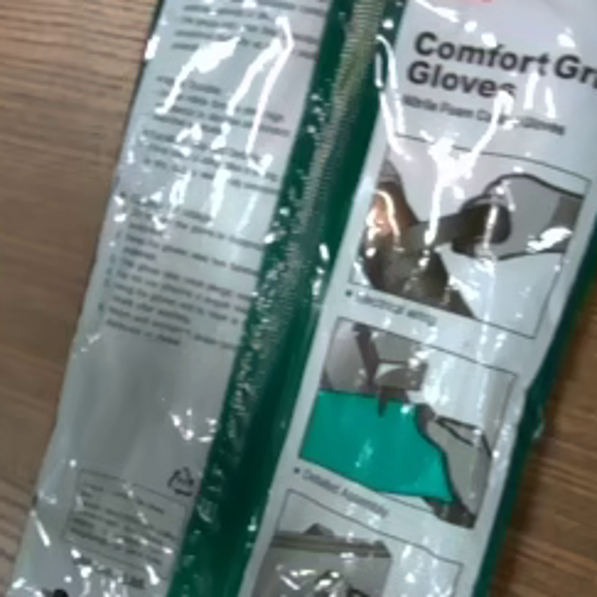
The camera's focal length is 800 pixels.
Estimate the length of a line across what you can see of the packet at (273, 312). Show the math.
Physical size ~ 12.8 cm
Edge pixels: (95, 262), (549, 390)
Size in the image = sqrt((549 - 95)**2 + (390 - 262)**2) = 472 px
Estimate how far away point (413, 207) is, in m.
0.194
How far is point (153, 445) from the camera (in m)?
0.222
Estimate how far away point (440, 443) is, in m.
0.190
